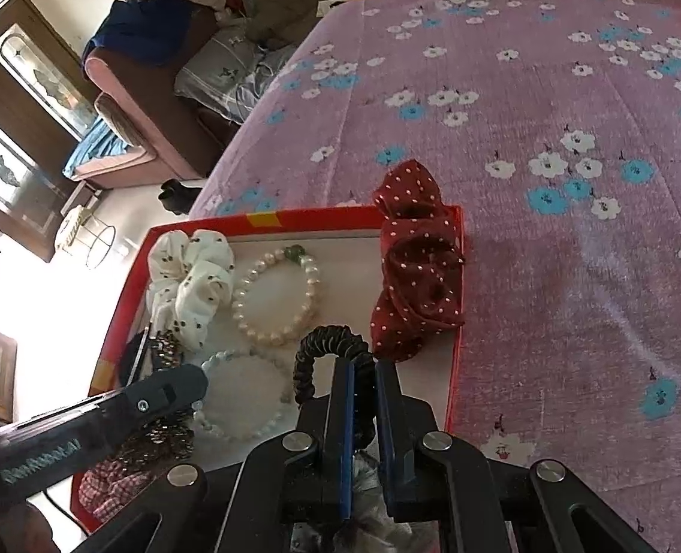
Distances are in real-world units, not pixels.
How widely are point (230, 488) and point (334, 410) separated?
0.035 m

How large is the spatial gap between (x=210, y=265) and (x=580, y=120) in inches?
11.56

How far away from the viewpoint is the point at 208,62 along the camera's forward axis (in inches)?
53.23

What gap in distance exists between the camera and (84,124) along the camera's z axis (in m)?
2.632

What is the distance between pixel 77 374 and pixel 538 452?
7.297 feet

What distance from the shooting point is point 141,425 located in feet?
0.441

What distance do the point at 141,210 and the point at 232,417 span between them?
7.359ft

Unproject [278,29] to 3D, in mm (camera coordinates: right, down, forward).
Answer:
(-282, -1070, 1323)

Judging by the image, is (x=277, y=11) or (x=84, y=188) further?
(x=84, y=188)

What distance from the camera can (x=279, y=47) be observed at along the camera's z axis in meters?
1.344

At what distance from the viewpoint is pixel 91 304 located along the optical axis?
1.863 m

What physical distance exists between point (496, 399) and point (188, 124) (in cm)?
181.3

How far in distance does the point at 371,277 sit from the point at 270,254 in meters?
0.076

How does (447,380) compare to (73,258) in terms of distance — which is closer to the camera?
(447,380)

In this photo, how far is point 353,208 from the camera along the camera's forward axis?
0.734 feet

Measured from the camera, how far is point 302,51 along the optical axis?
43.5cm

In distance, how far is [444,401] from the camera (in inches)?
6.85

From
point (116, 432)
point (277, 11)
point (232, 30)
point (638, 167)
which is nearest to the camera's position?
point (116, 432)

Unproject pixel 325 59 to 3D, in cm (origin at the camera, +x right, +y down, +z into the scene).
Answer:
(-2.1, -26.8, 39.9)

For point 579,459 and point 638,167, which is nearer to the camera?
point 579,459

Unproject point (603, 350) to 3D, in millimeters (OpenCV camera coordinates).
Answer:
(137, 39, 154)

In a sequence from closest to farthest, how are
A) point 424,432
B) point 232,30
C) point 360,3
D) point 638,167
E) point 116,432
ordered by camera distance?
point 424,432 < point 116,432 < point 638,167 < point 360,3 < point 232,30

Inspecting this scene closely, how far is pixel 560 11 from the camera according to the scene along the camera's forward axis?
0.971ft
